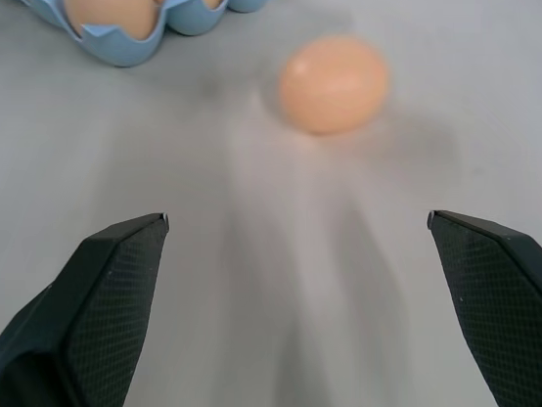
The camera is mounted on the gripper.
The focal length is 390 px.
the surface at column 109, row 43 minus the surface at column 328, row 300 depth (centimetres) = 5.7
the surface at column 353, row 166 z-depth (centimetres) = 16.4
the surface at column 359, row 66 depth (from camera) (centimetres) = 16.0
